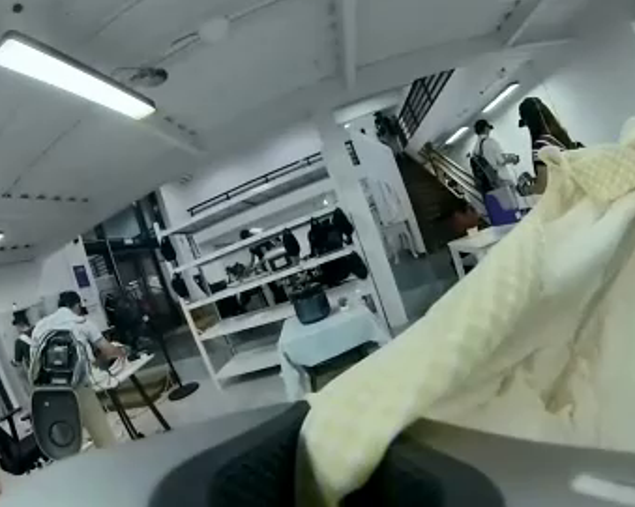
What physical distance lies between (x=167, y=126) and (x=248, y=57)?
3.544 feet

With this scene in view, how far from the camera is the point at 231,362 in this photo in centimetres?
318.1

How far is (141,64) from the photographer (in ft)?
5.525

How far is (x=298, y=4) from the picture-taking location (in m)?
1.696

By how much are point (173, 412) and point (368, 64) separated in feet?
14.431

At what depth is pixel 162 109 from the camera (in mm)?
2334

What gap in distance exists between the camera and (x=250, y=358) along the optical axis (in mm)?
3100

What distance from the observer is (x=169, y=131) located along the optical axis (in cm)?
255.6

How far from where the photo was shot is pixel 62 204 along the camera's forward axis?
9.916 ft

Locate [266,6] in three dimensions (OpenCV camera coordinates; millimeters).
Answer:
(-359, -1761, 1624)

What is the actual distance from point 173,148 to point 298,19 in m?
2.165

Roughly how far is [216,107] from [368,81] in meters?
1.685

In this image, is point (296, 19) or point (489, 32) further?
point (489, 32)

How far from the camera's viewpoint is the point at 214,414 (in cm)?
232.0

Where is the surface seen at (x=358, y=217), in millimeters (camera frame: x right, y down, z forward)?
(448, -391, 3039)

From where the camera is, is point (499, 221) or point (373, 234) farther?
point (373, 234)

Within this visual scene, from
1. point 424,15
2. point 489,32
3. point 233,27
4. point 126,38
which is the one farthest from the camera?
point 489,32
